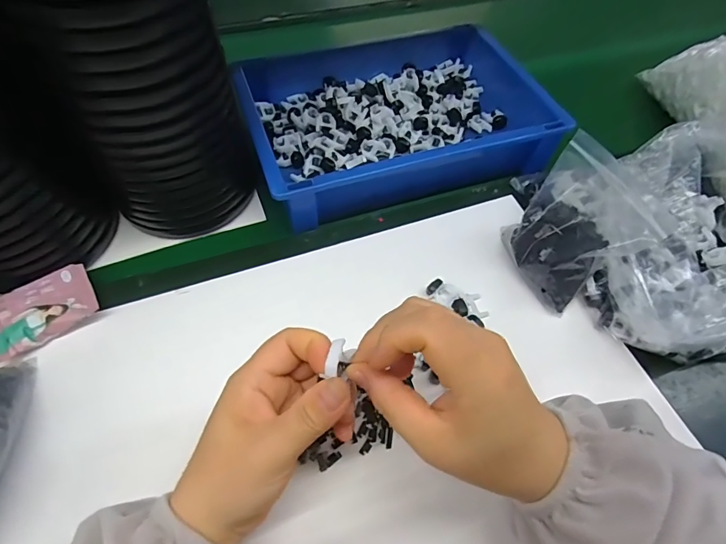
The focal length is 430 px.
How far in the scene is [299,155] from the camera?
0.455 metres

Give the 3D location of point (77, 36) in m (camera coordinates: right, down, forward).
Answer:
(-0.169, -0.139, 0.256)

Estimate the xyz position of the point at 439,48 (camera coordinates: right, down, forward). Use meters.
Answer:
(0.097, -0.282, 0.546)

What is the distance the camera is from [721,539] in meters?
0.215

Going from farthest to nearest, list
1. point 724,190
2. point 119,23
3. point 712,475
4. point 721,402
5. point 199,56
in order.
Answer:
point 724,190 → point 721,402 → point 199,56 → point 119,23 → point 712,475

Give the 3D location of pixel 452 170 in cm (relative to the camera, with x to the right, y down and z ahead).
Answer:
(9.3, -10.5, 44.7)

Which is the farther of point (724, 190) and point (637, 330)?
point (724, 190)

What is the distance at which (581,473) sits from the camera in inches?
8.33

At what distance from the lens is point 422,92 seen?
0.522 meters

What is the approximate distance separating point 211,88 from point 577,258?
1.026 ft

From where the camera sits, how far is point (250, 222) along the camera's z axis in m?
0.435

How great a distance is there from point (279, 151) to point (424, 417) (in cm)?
33.7

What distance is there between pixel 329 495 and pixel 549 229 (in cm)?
27.2

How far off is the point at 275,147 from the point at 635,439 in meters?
0.395

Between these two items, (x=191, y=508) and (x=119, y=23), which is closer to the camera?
(x=191, y=508)

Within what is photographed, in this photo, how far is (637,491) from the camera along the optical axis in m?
0.202

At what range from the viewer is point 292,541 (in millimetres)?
278

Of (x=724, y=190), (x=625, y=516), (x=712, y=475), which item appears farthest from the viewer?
(x=724, y=190)

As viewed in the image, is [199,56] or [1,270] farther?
[1,270]

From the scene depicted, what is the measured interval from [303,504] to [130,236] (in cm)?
29.3

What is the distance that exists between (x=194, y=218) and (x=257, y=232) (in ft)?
0.199

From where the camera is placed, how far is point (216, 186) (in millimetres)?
412

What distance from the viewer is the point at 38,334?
32.8 centimetres
